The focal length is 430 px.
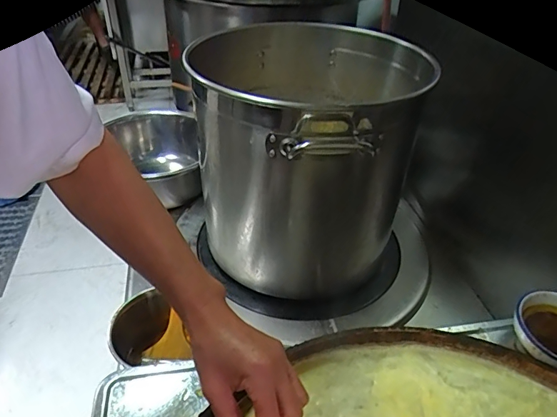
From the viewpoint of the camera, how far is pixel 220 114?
0.676 metres

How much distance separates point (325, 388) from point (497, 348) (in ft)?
0.661

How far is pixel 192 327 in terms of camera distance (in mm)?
365

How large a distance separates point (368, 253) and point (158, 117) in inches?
24.47

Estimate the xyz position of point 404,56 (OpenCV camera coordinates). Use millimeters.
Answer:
(225, -270, 771)

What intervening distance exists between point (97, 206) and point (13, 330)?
4.209 ft

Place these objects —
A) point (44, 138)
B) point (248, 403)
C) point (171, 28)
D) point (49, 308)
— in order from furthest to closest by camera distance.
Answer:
point (49, 308), point (171, 28), point (248, 403), point (44, 138)

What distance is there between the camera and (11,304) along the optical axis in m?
1.461

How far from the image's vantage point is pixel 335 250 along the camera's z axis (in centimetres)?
78.5

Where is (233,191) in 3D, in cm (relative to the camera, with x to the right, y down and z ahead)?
(-7.6, -2.8, 72.7)

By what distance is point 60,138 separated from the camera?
13.01 inches

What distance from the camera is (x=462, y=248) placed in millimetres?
1020

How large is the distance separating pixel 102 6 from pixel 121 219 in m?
2.509

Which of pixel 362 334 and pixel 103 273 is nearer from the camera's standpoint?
pixel 362 334

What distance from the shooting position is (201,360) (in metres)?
0.356

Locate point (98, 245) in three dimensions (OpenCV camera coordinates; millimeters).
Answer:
(-729, 149, 1756)

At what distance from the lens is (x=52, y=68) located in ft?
1.020

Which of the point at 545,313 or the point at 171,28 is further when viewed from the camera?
the point at 171,28

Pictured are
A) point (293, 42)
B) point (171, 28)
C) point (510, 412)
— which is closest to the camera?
point (510, 412)

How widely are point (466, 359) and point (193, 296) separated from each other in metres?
0.338

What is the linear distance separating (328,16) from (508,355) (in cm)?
103.1

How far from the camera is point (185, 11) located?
126.9cm

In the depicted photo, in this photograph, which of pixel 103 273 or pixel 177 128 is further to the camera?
pixel 103 273
